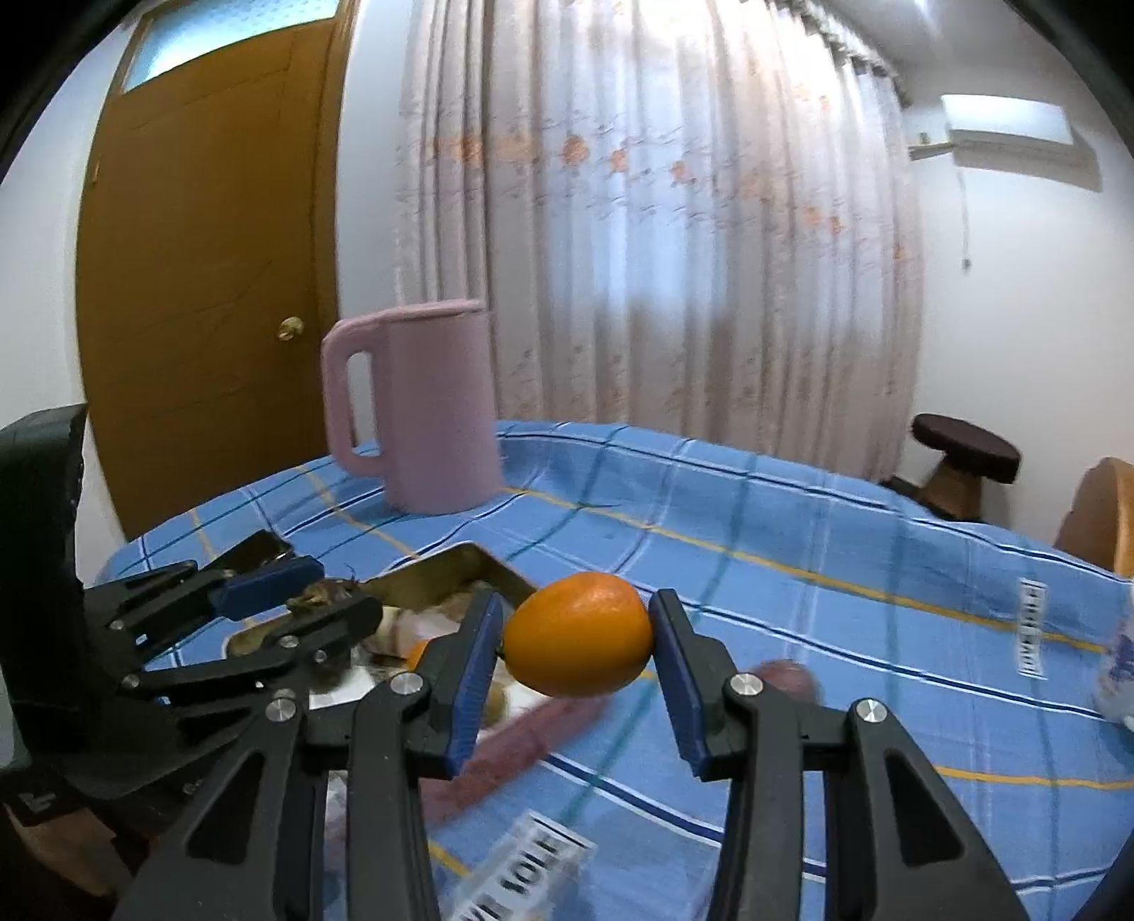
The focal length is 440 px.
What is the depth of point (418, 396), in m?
0.40
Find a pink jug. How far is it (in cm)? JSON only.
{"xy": [431, 363], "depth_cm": 39.0}
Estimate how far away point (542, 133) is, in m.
0.85
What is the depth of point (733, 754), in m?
0.06
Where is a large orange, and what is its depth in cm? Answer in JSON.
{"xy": [580, 637], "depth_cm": 10.0}
